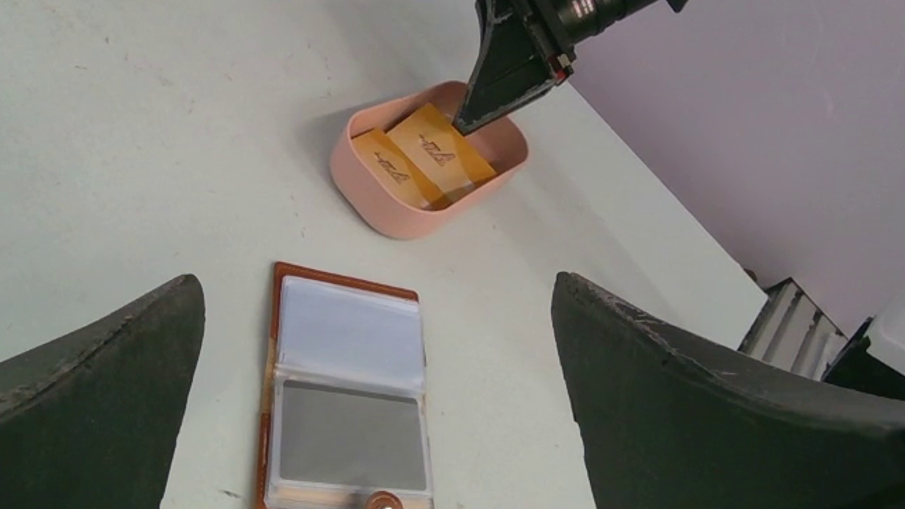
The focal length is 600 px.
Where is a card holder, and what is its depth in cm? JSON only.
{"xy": [344, 441], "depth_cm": 32.4}
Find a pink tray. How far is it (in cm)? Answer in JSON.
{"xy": [403, 221], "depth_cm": 43.6}
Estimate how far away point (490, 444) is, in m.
0.38
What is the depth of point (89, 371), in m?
0.09
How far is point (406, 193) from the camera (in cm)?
46.0
